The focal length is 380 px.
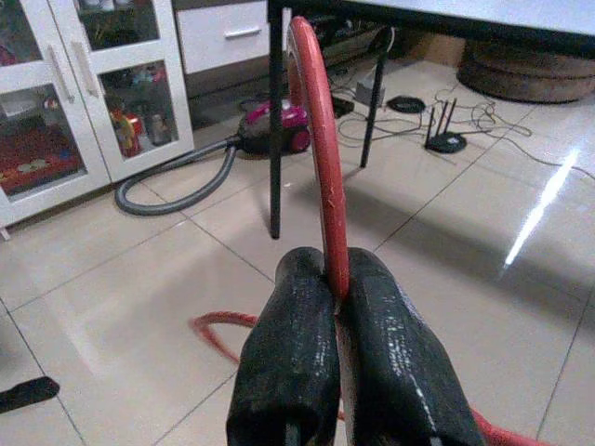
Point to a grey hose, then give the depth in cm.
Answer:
(178,181), 133.2 cm

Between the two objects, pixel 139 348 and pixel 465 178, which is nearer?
pixel 139 348

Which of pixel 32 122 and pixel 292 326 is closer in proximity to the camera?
pixel 292 326

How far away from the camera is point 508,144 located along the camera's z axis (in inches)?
64.26

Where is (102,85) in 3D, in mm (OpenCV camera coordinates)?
(-589, -411, 1119)

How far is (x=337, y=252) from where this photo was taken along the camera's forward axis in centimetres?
7.4

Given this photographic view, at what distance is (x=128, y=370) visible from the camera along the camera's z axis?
823 mm

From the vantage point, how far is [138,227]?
1160 mm

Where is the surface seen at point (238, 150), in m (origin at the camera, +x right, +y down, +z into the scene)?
(-0.242, -0.283, 1.477)

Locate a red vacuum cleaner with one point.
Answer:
[280, 135]

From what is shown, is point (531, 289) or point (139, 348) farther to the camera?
point (531, 289)

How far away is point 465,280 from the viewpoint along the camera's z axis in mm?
1049

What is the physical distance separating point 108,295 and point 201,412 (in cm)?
40.7

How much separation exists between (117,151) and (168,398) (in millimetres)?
797

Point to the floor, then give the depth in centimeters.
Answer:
(140, 269), 103.5 centimeters

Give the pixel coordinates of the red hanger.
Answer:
[316,139]

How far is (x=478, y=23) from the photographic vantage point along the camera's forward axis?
22.47 inches

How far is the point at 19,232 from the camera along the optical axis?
1.123 m

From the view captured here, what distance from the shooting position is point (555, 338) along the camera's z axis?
3.023 feet

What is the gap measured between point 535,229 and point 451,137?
542 millimetres

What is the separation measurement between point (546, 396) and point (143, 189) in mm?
1272
